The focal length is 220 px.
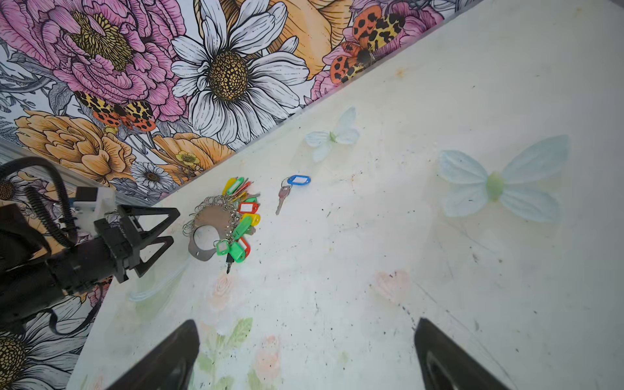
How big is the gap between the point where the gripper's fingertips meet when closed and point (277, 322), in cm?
22.0

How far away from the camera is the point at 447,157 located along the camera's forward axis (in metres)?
0.26

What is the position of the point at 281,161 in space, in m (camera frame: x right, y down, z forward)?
(-0.048, -0.085, 0.446)

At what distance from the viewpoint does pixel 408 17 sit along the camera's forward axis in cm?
38.8

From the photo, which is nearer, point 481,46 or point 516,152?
point 516,152

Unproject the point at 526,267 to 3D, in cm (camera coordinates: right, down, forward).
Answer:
(18.4, 4.8, 18.2)

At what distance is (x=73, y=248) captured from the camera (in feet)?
0.98

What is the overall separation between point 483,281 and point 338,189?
0.20 metres

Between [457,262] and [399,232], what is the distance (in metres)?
0.06

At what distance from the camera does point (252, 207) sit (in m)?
0.43

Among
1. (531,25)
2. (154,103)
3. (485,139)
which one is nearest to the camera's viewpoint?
(485,139)

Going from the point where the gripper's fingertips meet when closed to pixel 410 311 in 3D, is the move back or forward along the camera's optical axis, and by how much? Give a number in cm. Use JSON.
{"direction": "forward", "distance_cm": 11.9}

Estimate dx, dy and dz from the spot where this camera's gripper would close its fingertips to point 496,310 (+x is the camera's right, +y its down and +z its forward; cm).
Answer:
(15.9, 3.0, 8.7)

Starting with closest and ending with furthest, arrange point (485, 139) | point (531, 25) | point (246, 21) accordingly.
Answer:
point (485, 139)
point (531, 25)
point (246, 21)

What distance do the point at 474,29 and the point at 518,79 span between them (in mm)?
124

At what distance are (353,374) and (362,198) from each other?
0.19 metres

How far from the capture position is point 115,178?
719 mm

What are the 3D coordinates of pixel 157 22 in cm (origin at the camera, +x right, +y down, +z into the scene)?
(-25.9, -30.1, 38.4)

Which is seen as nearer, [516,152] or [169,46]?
[516,152]

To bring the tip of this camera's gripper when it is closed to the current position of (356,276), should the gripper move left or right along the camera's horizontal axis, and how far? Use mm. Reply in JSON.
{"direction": "right", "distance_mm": 61}

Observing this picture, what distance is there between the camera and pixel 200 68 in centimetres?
44.6

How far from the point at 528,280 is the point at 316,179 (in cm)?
26.9

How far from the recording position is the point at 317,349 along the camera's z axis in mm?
247

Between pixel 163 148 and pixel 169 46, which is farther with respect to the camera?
pixel 163 148

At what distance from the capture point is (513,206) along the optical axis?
8.07 inches

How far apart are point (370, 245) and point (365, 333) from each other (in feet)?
0.29

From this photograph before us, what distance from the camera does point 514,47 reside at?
0.896 ft
